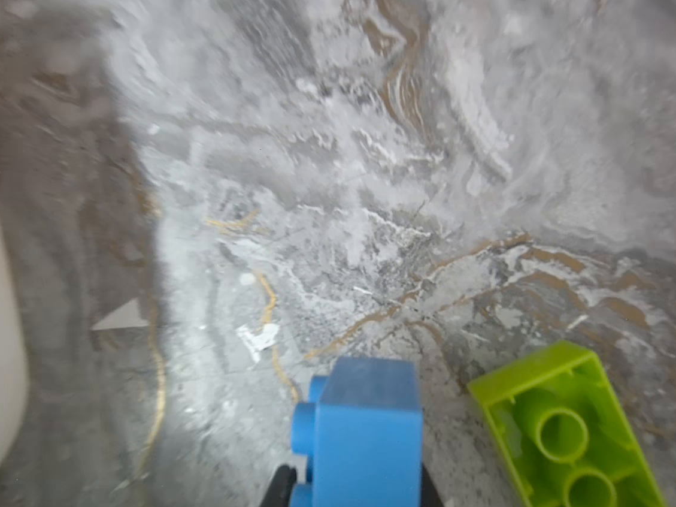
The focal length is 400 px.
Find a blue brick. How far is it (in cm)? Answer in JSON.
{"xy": [357, 426], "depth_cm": 7.3}
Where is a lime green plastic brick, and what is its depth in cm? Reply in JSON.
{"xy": [553, 412], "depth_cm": 10.6}
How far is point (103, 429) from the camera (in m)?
0.14
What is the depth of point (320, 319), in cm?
13.3
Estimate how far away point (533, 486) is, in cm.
11.0
